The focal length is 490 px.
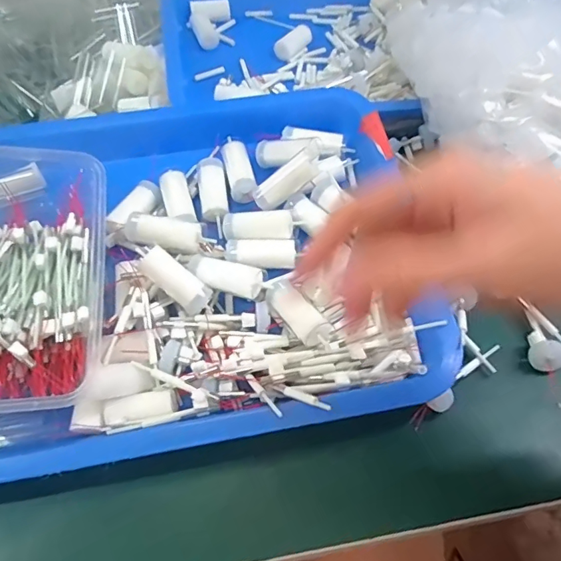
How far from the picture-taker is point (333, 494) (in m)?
0.29

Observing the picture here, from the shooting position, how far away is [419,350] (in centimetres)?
29.9

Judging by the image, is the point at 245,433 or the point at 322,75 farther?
the point at 322,75

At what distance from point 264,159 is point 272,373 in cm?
17.5

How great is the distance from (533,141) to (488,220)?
0.681ft

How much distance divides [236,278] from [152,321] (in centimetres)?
5.8

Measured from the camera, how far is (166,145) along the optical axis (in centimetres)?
39.1

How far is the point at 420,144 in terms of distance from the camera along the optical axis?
0.43 metres

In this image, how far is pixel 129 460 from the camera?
26.9cm

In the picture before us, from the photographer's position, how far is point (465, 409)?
0.999 feet

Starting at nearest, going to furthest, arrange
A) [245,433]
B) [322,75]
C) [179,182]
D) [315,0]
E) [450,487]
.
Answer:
[245,433] → [450,487] → [179,182] → [322,75] → [315,0]

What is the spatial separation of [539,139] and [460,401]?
184 millimetres

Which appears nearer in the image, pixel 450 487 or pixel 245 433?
pixel 245 433

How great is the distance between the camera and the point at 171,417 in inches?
11.04

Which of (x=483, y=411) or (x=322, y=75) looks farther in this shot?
(x=322, y=75)

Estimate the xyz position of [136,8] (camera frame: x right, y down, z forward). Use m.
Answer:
(-0.151, -0.285, 0.510)

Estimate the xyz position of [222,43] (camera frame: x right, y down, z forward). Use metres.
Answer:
(-0.059, -0.239, 0.490)

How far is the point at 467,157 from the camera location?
0.579 ft

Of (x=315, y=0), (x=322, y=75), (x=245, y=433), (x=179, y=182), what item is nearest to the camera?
(x=245, y=433)

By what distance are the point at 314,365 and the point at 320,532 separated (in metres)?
0.10

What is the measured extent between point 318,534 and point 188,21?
48.0 centimetres

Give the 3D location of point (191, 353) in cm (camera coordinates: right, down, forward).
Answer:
(-5.6, 4.6, 30.4)

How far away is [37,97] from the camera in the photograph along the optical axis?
0.49m
